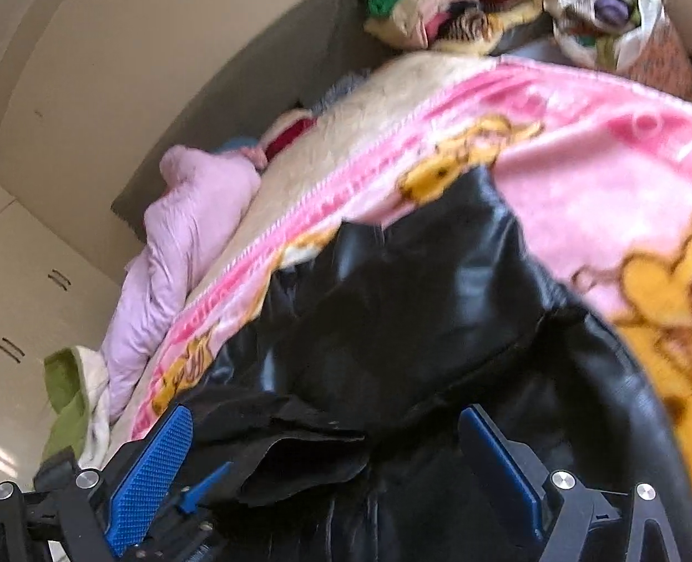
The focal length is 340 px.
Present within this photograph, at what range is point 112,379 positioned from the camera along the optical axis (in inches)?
32.27

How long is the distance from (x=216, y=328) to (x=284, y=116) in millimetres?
1516

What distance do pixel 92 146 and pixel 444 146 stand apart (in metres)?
2.54

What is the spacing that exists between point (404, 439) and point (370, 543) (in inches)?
2.84

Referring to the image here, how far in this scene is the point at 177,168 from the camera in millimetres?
1165

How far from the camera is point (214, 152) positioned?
4.788 feet

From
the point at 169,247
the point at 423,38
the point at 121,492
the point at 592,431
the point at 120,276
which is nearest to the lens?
the point at 121,492

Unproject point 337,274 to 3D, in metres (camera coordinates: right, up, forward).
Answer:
(-0.009, 0.007, 0.363)

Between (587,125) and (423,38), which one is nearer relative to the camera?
(587,125)

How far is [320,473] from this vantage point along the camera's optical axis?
7.94 inches

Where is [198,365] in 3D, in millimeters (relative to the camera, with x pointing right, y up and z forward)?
(-258, -144, 542)

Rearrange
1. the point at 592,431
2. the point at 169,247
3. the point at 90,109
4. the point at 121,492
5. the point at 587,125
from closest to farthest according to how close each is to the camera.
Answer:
the point at 121,492
the point at 592,431
the point at 587,125
the point at 169,247
the point at 90,109

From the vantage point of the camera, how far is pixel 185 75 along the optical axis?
168.7 centimetres

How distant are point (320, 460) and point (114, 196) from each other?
2685 millimetres

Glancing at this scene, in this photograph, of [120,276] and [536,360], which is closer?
[536,360]

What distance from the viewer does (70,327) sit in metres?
1.96

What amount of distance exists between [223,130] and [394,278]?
1927 mm

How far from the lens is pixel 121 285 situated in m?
2.61

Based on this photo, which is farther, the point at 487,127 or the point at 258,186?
the point at 258,186

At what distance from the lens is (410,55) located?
48.67 inches

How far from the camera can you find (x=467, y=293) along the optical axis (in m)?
0.23

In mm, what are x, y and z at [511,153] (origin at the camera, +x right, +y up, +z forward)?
(178, 139, 318)

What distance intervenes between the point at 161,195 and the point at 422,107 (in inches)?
77.42
